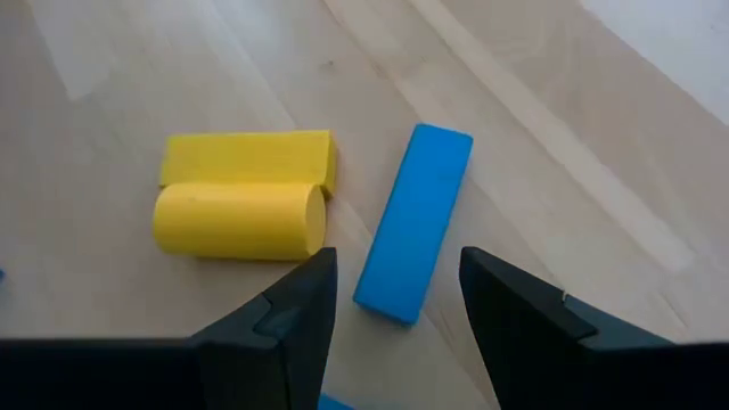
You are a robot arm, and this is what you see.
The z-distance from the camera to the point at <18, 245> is 18.1 centimeters.
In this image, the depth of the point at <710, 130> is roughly 14.8 centimeters.
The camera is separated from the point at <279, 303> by 7.0 centimeters.
